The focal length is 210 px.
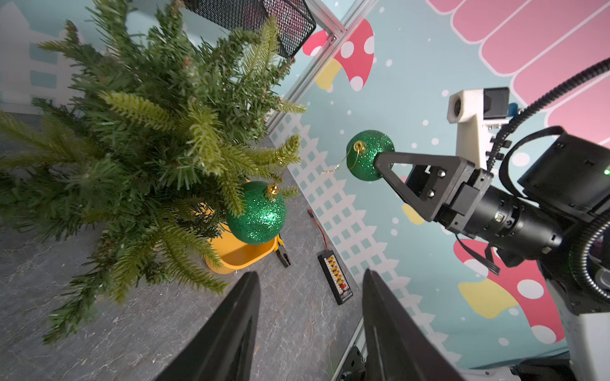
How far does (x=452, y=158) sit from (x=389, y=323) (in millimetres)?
196

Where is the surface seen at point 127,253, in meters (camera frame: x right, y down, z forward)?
(-0.158, 0.056, 0.188)

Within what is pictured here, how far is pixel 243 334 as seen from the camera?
0.074 metres

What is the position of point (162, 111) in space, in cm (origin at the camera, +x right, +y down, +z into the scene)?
(-10.5, -5.1, 15.6)

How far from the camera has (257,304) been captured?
8.8 cm

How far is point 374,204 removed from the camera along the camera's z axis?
70.4 centimetres

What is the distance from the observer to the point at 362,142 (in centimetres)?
24.2

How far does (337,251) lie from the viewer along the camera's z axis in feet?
2.612

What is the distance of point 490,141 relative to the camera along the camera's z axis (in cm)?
22.9

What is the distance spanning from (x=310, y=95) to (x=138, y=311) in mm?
734

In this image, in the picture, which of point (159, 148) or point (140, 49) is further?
point (159, 148)

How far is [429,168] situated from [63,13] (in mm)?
560

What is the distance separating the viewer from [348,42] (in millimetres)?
688

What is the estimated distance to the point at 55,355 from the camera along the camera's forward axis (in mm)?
264

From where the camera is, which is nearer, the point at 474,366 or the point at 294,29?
the point at 294,29

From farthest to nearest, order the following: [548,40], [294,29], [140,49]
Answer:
[548,40], [294,29], [140,49]

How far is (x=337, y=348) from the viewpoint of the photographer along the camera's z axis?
0.562 m

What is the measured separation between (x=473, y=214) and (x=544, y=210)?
0.267 ft

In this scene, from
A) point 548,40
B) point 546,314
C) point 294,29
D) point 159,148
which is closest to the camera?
point 159,148

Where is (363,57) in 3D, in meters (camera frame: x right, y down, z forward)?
(0.178, -0.376, 0.669)

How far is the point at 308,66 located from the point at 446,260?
2.369ft

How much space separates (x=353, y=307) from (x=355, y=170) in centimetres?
60.1

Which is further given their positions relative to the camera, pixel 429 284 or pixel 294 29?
pixel 429 284
